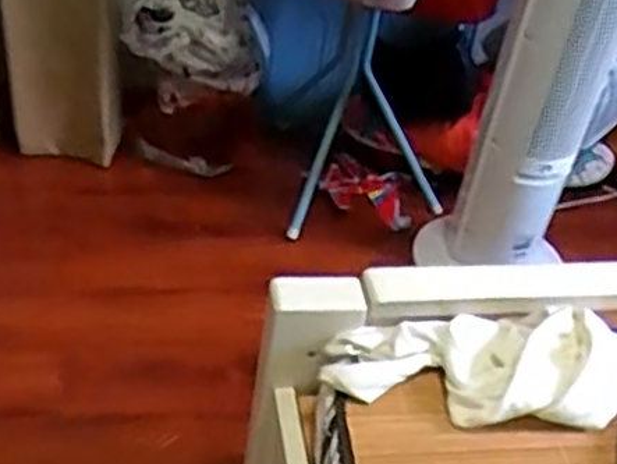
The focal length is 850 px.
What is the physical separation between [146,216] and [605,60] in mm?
830

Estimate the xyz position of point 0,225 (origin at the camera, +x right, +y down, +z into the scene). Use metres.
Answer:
(-0.554, -0.013, 1.489)

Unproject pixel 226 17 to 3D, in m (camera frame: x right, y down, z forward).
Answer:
(-0.151, -0.390, 1.556)

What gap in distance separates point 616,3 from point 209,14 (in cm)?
71.2

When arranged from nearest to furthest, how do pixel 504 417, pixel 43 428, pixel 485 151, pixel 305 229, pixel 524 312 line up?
pixel 504 417 < pixel 524 312 < pixel 43 428 < pixel 485 151 < pixel 305 229

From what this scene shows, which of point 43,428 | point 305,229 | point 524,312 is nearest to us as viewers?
point 524,312

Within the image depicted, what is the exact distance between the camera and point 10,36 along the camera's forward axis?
1.550 metres

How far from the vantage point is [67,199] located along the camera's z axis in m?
1.577

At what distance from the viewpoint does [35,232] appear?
4.915 feet

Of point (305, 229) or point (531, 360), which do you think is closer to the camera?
point (531, 360)

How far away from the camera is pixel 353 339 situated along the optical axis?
0.865 metres

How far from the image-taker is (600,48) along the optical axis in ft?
4.145

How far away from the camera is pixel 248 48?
162.9cm

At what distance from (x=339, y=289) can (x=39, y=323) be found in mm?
652

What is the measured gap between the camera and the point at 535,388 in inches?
32.16

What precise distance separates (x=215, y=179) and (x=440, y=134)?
44.5 centimetres

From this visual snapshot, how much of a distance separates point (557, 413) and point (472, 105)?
0.891 meters

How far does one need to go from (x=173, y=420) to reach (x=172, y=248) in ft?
1.315

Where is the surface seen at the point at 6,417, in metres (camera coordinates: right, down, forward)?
(-0.445, 0.273, 1.210)

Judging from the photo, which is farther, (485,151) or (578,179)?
(578,179)

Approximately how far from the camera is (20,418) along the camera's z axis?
121.3cm

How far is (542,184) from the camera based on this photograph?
1.425 meters

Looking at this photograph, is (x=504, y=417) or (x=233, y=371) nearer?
(x=504, y=417)
